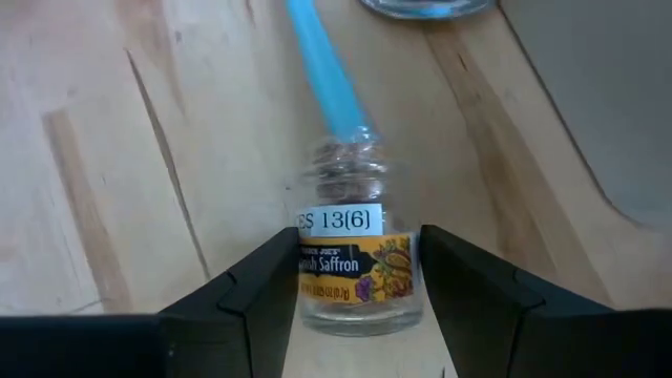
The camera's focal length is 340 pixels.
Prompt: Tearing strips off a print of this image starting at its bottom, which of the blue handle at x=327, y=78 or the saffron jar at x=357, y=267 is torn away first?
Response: the saffron jar

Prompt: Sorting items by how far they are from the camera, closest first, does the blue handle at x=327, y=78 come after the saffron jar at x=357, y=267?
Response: yes

